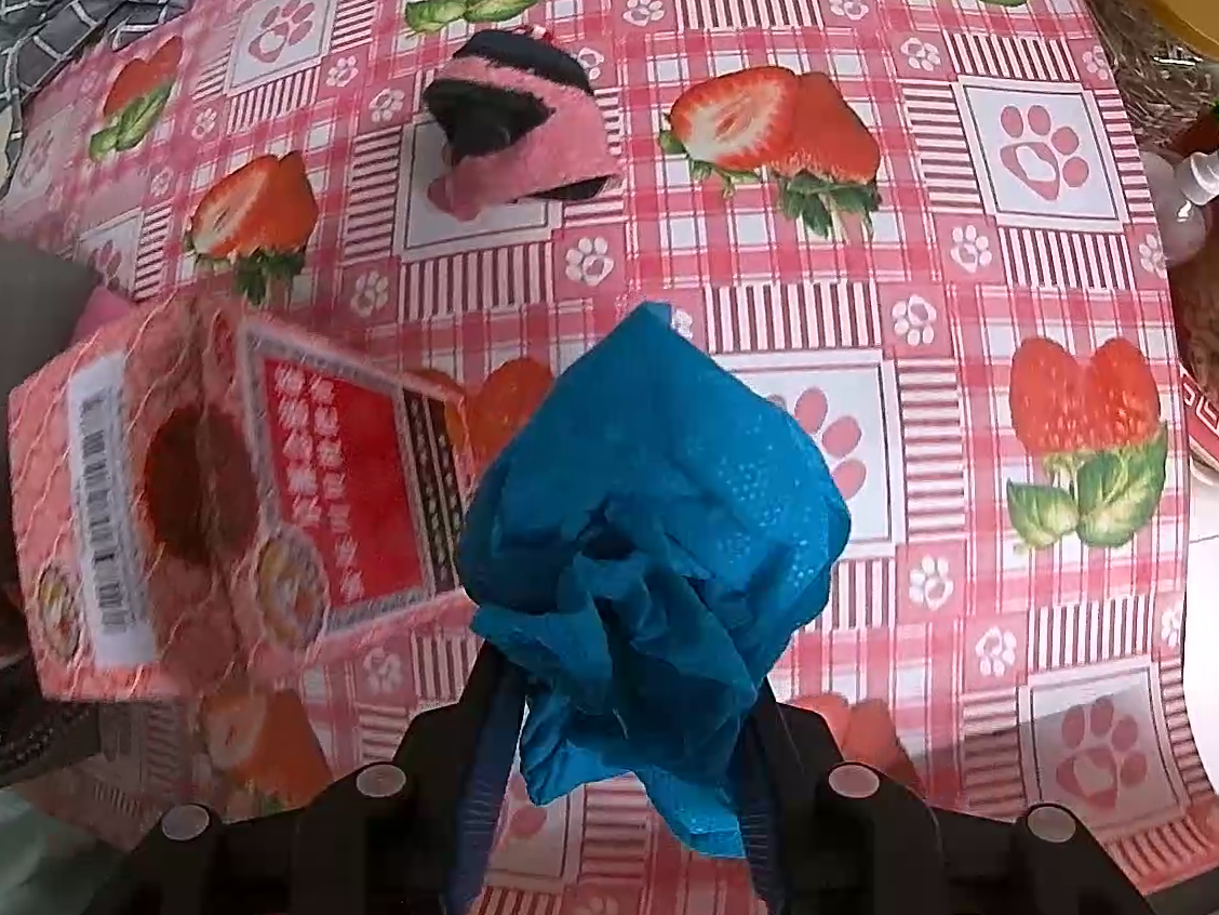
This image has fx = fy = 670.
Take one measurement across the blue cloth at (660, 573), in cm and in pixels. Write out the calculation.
Real size ~ 6.0 cm
Edges: (469, 510), (804, 622)
Size in the image = sqrt((804 - 469)**2 + (622 - 510)**2) = 353 px
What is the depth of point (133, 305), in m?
0.258
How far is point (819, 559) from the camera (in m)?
0.103
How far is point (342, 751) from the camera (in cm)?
25.4
